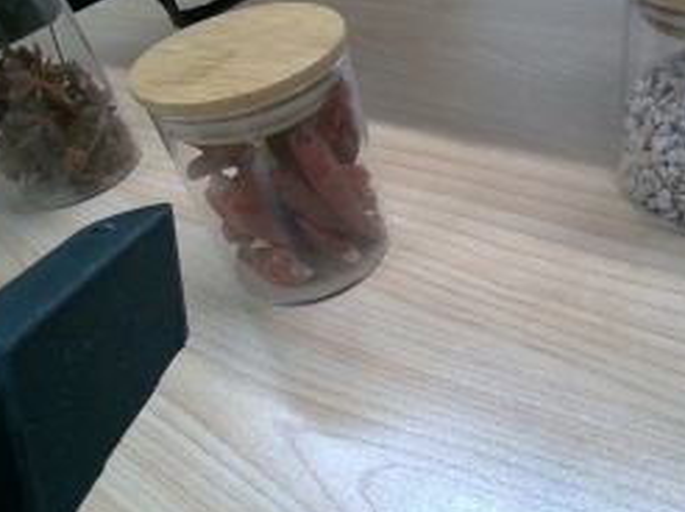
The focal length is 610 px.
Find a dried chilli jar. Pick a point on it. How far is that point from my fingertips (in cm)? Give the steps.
Where the fingertips would meet: at (464, 228), depth: about 11.2 cm
Dried chilli jar: at (243, 84), depth: about 16.3 cm
Ahead = object depth - fingertip depth = 16.3 - 11.2 = 5.1 cm
Right of the fingertips: about -5.5 cm
Down from the fingertips: about -3.6 cm
Distance = sqrt(ahead^2 + right^2 + down^2) = sqrt(5.1^2 + (-5.5)^2 + (-3.6)^2) = 8.3 cm
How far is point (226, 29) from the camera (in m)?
0.20
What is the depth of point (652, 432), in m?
0.15
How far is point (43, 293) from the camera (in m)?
0.07
